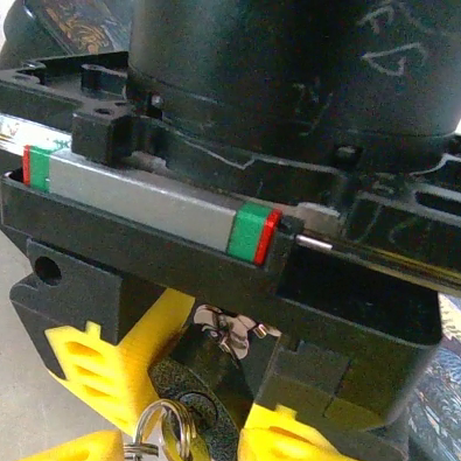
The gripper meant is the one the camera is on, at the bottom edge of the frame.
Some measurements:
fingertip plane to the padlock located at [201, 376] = 16 millimetres.
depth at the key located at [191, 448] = 108 millimetres.
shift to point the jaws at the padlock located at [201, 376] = 5 millimetres to the right; 7 millimetres up.
